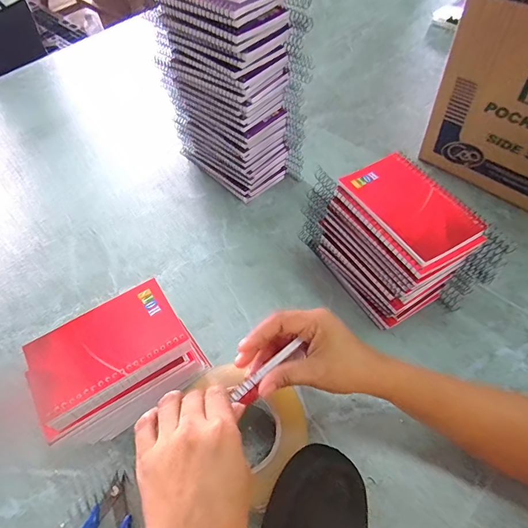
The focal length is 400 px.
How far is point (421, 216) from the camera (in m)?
0.40
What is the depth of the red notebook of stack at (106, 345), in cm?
35.6
